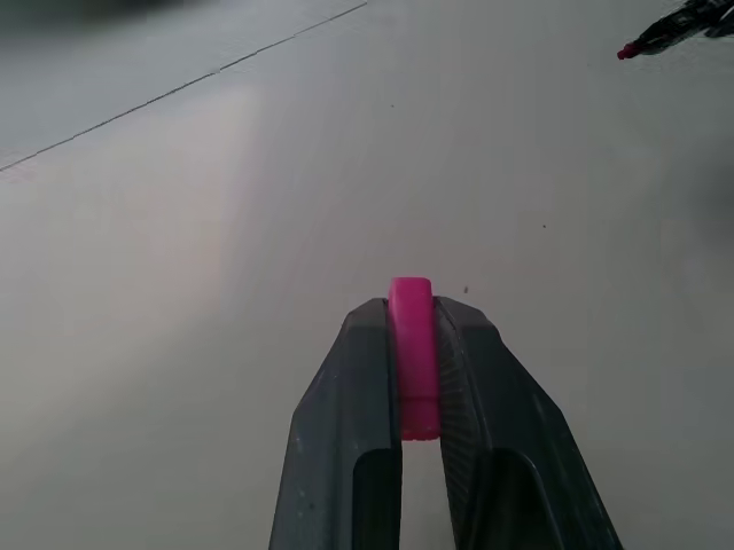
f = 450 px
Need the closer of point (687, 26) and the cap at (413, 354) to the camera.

the cap at (413, 354)

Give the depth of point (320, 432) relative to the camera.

62 mm

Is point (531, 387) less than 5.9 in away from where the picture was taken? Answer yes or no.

yes

